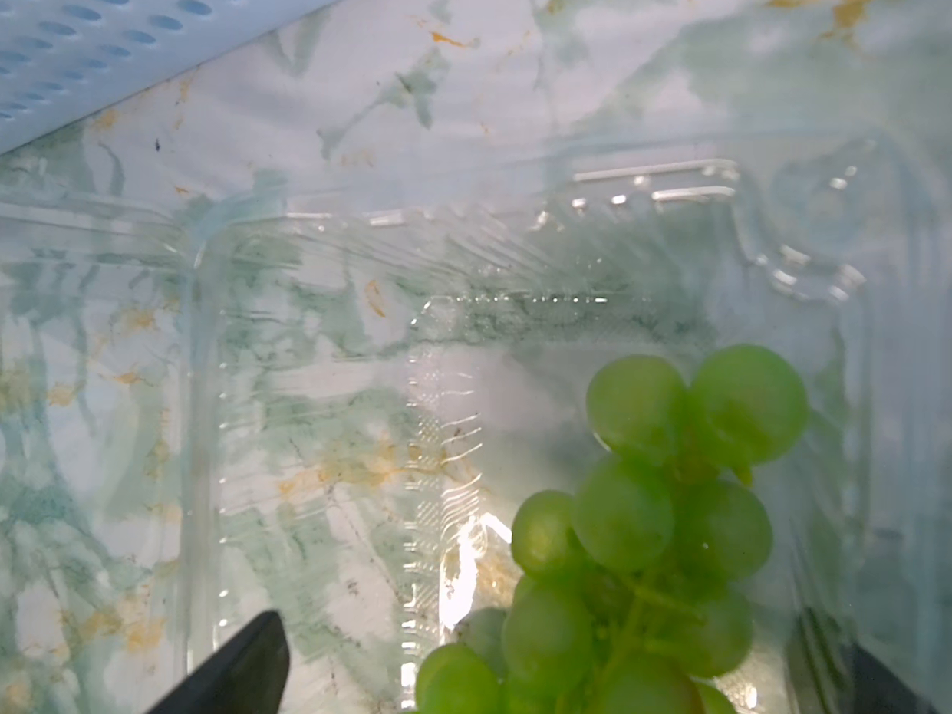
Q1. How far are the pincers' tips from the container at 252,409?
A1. It measures 13.1 centimeters.

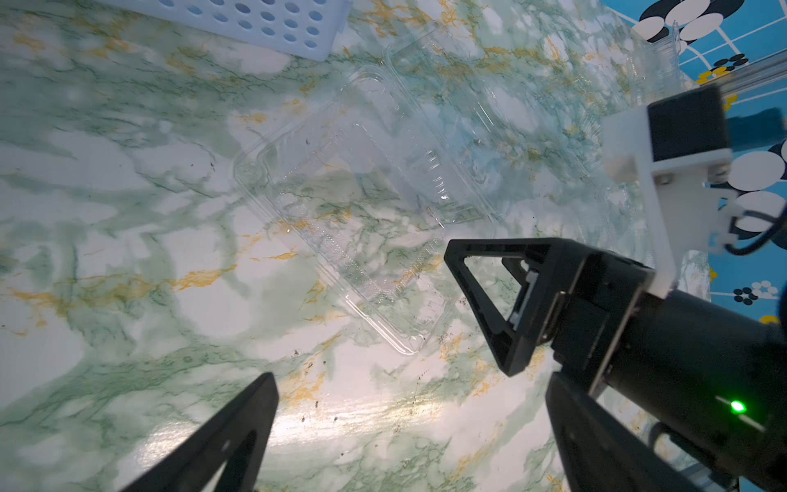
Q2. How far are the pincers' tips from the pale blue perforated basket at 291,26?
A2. It measures 23.2 centimeters.

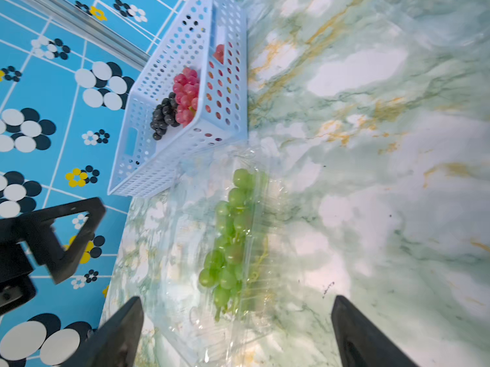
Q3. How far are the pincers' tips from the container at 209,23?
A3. It measures 28.5 centimeters.

